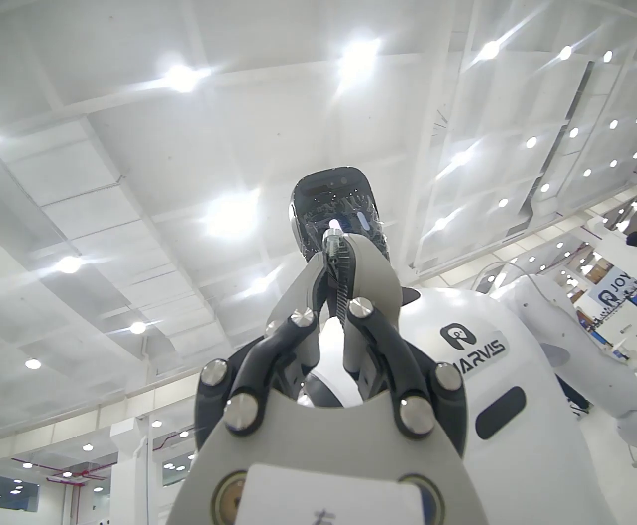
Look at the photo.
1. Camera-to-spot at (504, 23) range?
3.0 m
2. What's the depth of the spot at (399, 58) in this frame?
3.3 m
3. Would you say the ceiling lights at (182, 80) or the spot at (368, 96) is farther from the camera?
the spot at (368, 96)
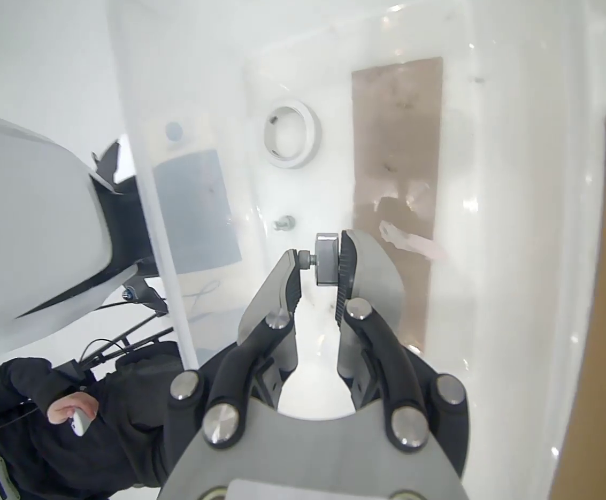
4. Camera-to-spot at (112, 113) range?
1.2 m
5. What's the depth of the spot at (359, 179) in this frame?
0.2 m
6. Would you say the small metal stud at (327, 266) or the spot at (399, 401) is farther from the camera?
the small metal stud at (327, 266)
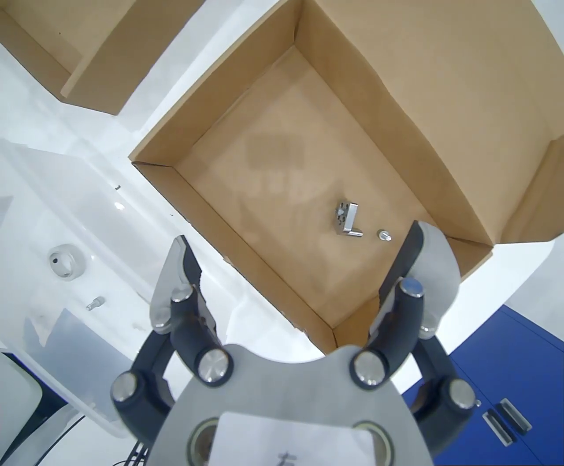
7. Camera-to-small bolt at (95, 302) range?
0.3 m
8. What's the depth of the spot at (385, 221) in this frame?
0.3 m
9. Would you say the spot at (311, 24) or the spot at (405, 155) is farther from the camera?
the spot at (405, 155)
